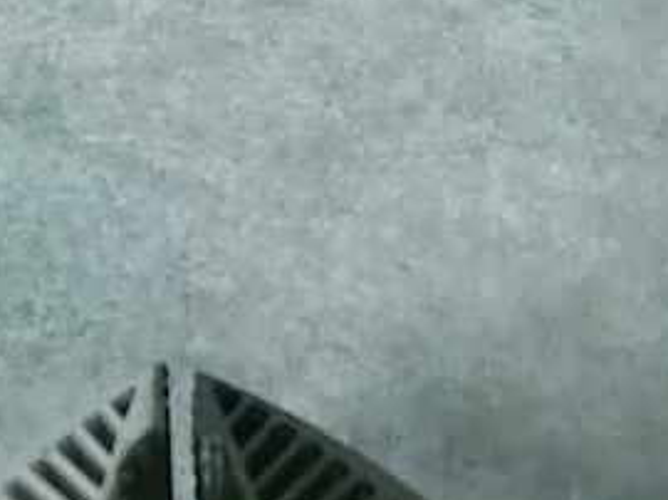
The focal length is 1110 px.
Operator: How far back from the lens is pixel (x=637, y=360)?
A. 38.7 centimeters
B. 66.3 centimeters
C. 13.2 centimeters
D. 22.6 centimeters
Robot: D
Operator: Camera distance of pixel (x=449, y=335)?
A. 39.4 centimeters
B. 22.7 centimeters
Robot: B
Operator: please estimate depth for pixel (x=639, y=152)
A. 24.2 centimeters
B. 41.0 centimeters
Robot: A
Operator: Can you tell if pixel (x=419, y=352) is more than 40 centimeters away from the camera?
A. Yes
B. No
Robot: B
